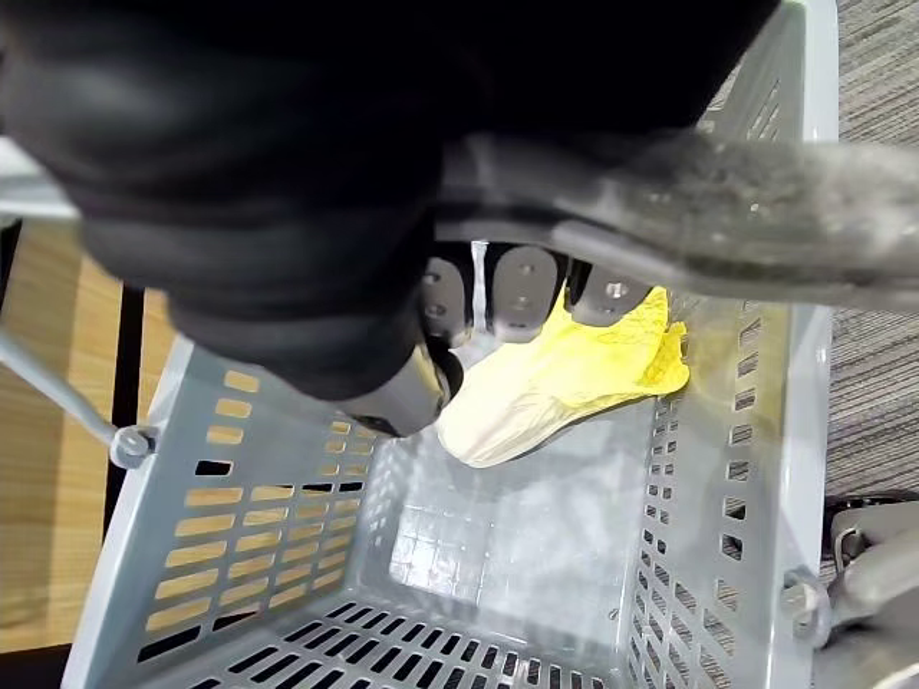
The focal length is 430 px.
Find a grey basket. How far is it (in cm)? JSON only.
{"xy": [289, 551], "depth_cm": 27.9}
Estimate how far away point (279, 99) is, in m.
0.042
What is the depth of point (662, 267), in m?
0.064
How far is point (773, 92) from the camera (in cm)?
18.0
